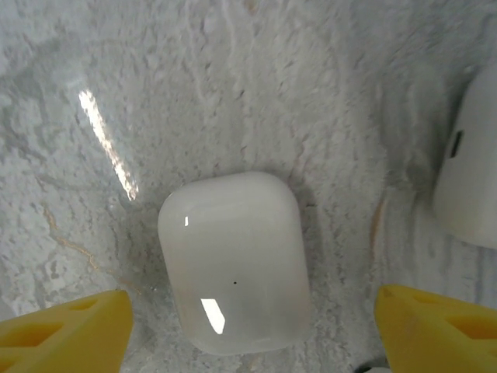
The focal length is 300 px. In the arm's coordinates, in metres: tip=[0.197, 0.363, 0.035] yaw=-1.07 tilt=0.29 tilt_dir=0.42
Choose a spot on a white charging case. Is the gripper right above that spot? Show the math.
White charging case: pixel (230, 232)
Going straight down, the gripper lands at: (252, 299)
Error right in the picture ≈ -0.006 m
Error up in the picture ≈ 0.022 m
Picture right, in the arm's axes = (cos(yaw), sin(yaw)) = (cos(-1.07), sin(-1.07)) = (0.480, -0.877)
Picture up, in the arm's axes = (-sin(yaw), cos(yaw)) = (0.877, 0.480)
Move = error right * picture right + error up * picture up = -0.006 * (0.480, -0.877) + 0.022 * (0.877, 0.480) = (0.016, 0.016) m
Goal = tip + move = (0.197, 0.363) + (0.016, 0.016) = (0.213, 0.379) m
Length of the move = sqrt(0.016^2 + 0.016^2) = 0.023 m
Lined up (within 0.02 m)? 0.023 >= 0.02, so no
